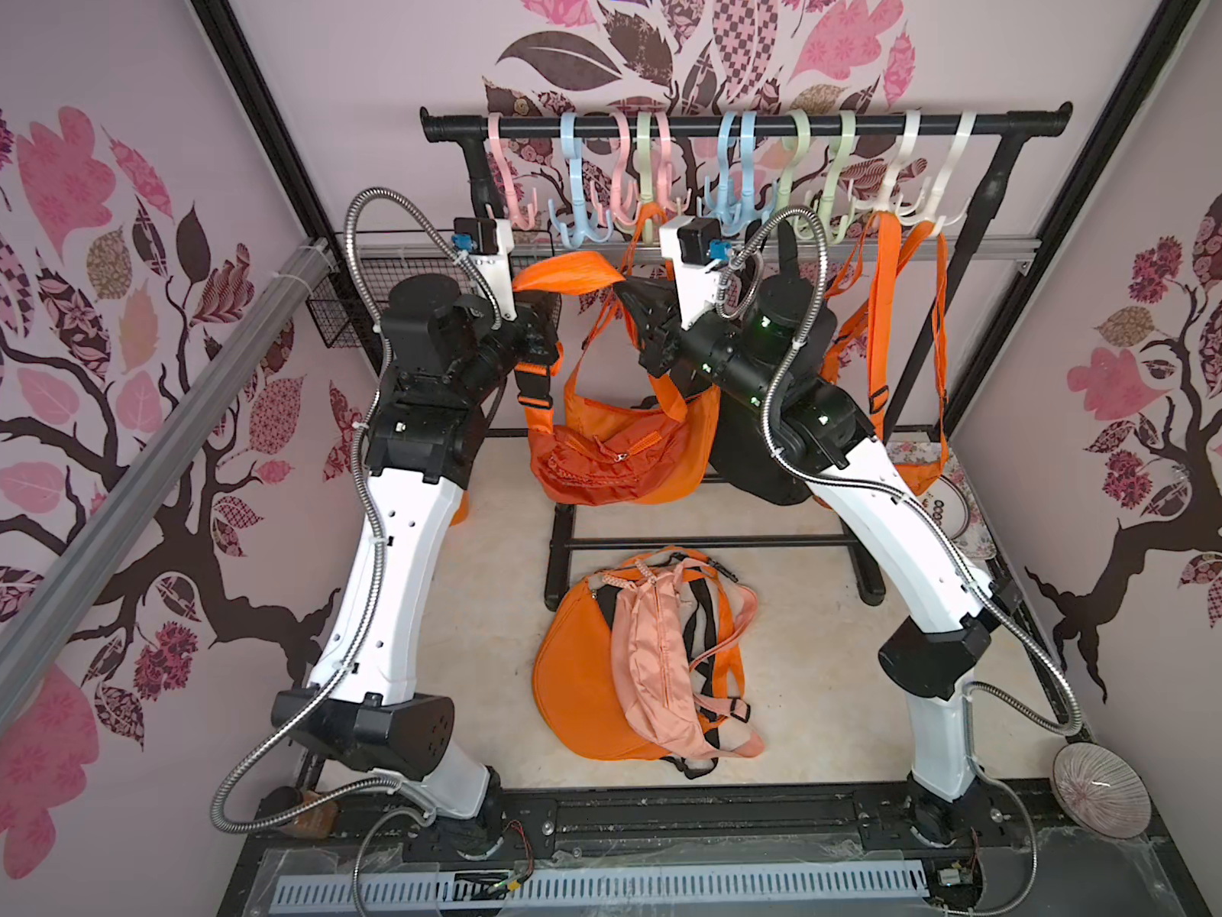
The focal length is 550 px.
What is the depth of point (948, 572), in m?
0.48
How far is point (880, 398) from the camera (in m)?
0.74
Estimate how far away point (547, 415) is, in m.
0.68
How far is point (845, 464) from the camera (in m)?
0.48
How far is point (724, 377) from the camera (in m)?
0.52
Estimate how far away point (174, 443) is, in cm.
60.7
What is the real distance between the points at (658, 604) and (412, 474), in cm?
52.1
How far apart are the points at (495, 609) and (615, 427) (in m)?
0.39
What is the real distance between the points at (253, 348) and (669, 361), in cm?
57.2
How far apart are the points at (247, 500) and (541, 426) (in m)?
0.43
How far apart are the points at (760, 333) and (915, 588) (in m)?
0.26
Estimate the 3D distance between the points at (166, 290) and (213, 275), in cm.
7.9
